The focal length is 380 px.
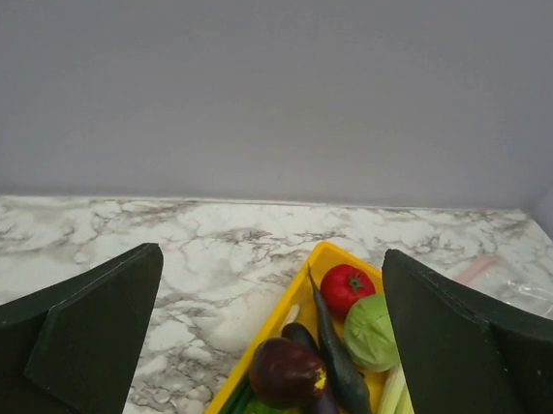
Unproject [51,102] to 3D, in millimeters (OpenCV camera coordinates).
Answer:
(-301, -141, 512)

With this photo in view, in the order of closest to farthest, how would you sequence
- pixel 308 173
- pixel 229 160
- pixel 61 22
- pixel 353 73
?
pixel 61 22
pixel 353 73
pixel 229 160
pixel 308 173

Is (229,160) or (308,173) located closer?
(229,160)

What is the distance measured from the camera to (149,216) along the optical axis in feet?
2.072

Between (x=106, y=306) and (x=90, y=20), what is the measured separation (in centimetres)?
45.6

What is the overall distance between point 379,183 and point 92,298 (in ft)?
2.307

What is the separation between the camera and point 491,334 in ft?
0.230

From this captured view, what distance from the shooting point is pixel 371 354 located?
1.490 feet

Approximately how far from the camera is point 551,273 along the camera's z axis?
0.765 meters

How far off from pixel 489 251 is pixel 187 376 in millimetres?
638

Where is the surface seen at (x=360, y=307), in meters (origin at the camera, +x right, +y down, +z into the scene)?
(0.108, 0.128, 0.480)

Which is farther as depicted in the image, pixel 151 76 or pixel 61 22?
pixel 151 76

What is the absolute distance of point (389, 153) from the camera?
27.51 inches

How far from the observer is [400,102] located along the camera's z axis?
0.618m

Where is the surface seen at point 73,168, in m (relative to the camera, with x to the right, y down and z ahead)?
(-0.318, -0.060, 0.597)

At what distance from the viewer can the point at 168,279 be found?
55.6 centimetres

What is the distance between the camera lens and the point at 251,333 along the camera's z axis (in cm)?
52.3

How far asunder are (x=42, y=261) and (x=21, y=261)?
2.5cm

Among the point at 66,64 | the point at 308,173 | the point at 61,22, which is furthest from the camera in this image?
the point at 308,173

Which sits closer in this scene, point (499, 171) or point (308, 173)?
point (308, 173)

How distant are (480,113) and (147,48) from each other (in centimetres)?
56.2

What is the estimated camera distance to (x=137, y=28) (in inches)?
18.26

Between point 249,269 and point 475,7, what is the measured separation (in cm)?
50.1
